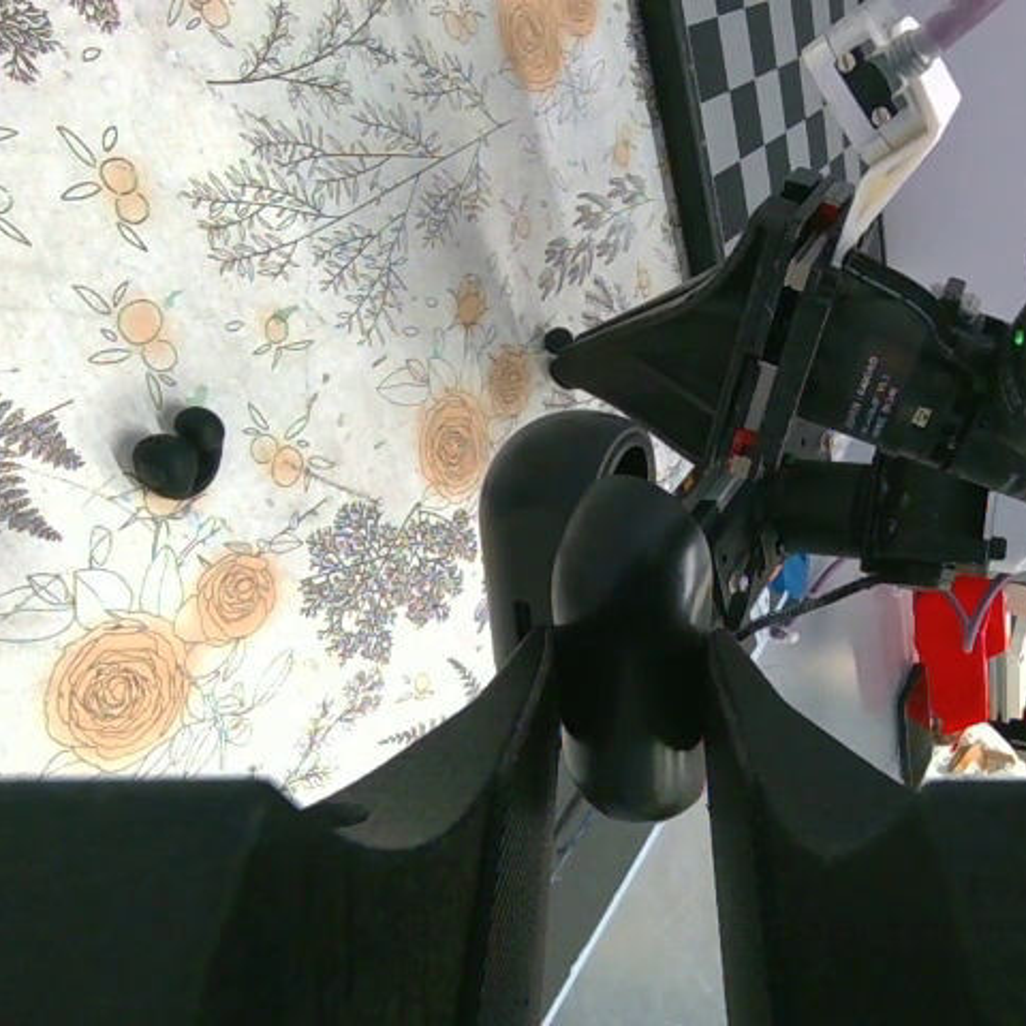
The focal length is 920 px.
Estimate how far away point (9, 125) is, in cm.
21.2
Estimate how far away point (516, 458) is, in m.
0.144
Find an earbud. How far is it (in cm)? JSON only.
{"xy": [172, 458], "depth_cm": 24.0}
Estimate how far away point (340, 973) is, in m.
0.047
